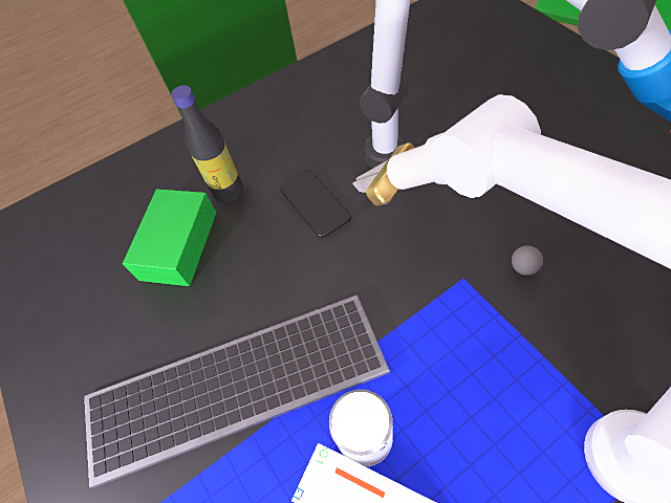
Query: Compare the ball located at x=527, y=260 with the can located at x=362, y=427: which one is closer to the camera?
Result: the can
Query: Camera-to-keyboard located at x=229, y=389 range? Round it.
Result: around 67 centimetres
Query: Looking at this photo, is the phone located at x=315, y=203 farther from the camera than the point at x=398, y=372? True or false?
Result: true
